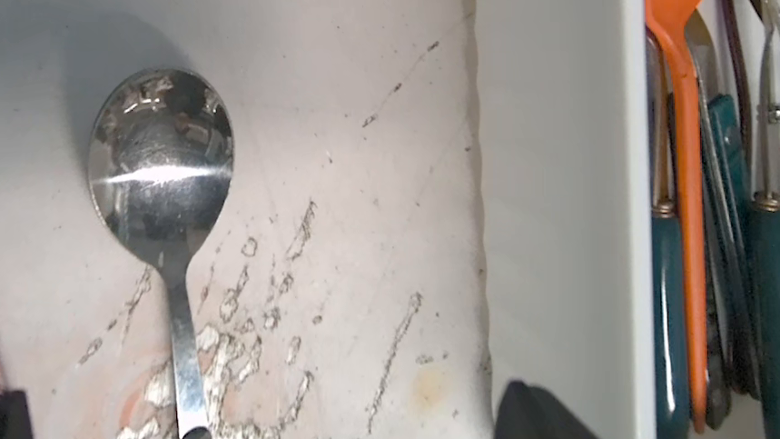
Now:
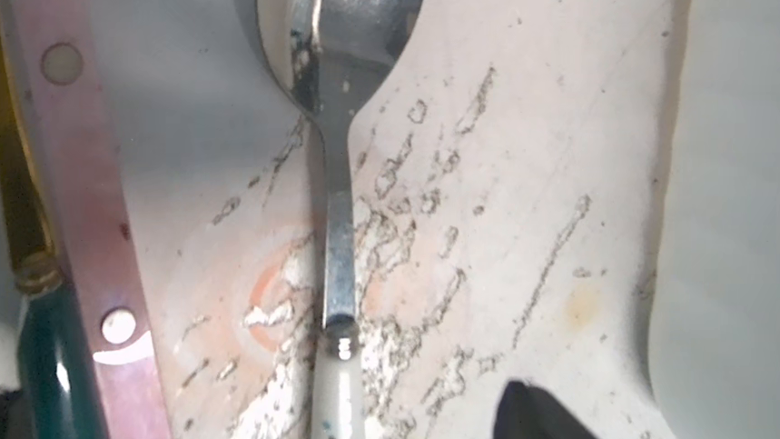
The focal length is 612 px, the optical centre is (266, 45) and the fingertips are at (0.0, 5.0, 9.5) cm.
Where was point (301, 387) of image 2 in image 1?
out of view
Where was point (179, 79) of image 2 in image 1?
[39, 253]
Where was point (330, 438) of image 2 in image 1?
out of view
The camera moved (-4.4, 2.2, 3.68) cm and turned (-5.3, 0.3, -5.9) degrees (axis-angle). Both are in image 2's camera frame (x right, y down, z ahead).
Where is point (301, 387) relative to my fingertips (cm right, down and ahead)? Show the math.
Match in image 1: out of view, so can't triangulate
Estimated depth ≈ 13.7 cm
Right of the camera ≈ 0.8 cm
Down from the camera ≈ 7.1 cm
Offset = (right, down, depth) − fingertips = (0.8, 7.1, 13.7) − (0.0, 5.0, 9.5) = (0.8, 2.1, 4.2) cm
Between the fingers? no
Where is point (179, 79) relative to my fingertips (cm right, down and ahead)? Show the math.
Match in image 1: (39, 253)
Lens distortion: small
Without the rotation = (39, 253) rotated by (5.3, -0.3, 5.9) degrees = (24, 168)
Shift in x = 24 − 179 = -155 px
Pixels from centre = 24 − 266 = -242 px
Depth = (focal length × move right − pixels from centre × move ahead) ÷ shift = (612 × (-4.4) − (-242) × 3.68) ÷ (-155) = (-2692.8 − (-890.56)) ÷ (-155) = -1802.24 ÷ (-155) = 11.6 cm
Right of the camera = (x − centre x) × depth ÷ focal length = (179 − 266) × 11.6 ÷ 612 = -1.6 cm
Down from the camera = (y − centre y) × depth ÷ focal length = (79 − 45) × 11.6 ÷ 612 = 0.6 cm
Offset = (right, down, depth) − fingertips = (-1.6, 0.6, 11.6) − (0.0, 5.0, 9.5) = (-1.6, -4.4, 2.1) cm
Between the fingers? no
